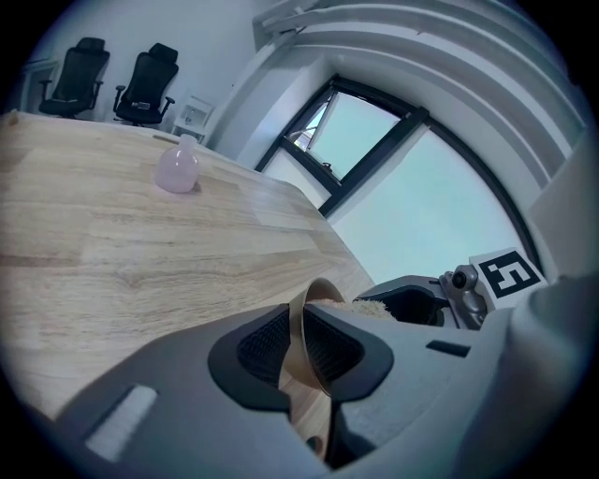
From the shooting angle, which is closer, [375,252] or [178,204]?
[178,204]

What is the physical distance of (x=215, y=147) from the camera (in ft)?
5.233

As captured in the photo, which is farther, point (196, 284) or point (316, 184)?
point (316, 184)

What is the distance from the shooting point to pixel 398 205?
2.682 ft

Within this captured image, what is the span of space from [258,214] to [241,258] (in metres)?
0.153

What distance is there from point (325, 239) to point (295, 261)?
0.889 ft

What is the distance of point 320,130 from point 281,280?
1.616 m

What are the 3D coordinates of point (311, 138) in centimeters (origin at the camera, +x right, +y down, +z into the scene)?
(15.8, -110.2, 140.7)

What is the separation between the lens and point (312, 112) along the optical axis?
45.71 inches

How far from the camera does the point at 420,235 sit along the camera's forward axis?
0.735 metres

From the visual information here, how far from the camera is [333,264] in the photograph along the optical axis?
0.437 m

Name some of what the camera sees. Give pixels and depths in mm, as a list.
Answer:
- brown bowl [324,288]: 147 mm

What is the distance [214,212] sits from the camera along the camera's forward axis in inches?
9.34

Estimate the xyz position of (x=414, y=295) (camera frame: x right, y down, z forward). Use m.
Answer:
(0.135, 0.068, 0.128)

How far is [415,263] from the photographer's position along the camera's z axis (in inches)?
29.52

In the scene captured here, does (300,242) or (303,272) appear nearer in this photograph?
(303,272)

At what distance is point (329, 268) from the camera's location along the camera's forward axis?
401 mm

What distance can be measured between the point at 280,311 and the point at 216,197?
0.882 ft
